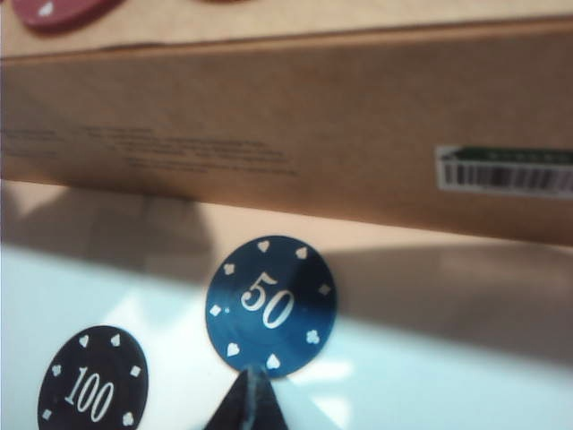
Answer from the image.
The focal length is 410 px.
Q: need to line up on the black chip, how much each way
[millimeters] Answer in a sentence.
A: Move 50mm to the left and 26mm down to align with the black chip.
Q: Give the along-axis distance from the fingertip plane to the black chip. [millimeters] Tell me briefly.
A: Around 13mm to go.
